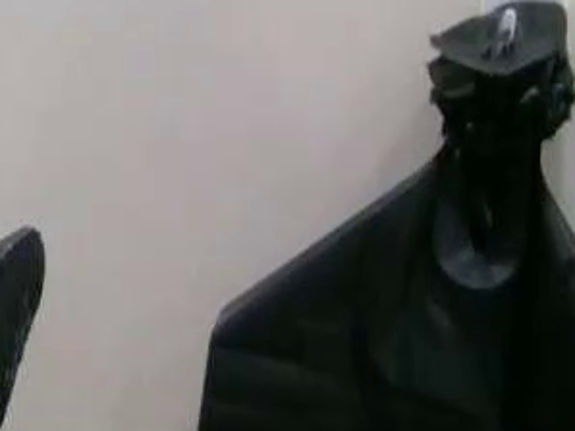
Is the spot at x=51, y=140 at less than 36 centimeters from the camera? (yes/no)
No
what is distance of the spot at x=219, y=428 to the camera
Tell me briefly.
Close to 39.7 centimeters.
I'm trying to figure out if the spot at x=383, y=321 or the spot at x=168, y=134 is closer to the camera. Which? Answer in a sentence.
The closer one is the spot at x=383, y=321.
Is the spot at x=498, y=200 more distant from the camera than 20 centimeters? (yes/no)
Yes
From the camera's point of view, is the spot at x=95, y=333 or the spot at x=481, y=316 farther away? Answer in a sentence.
The spot at x=95, y=333 sits farther back.
